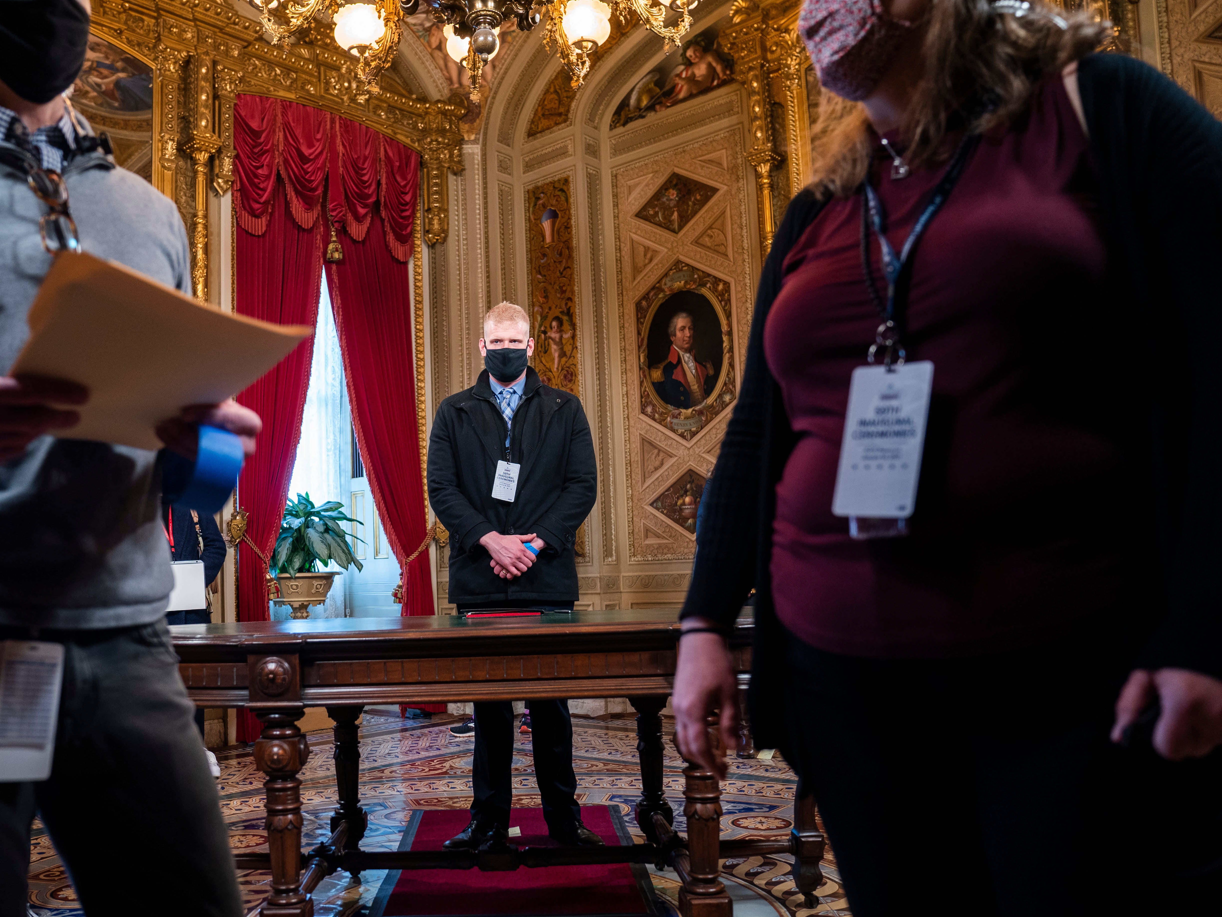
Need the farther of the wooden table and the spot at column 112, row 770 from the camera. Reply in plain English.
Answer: That's the wooden table.
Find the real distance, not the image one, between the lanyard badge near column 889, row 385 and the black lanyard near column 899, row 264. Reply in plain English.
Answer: About 0.13 m apart.
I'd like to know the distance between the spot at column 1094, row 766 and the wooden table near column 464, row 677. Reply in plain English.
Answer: Estimated: 1.42 m.
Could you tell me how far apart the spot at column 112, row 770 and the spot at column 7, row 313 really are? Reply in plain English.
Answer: ~0.52 m
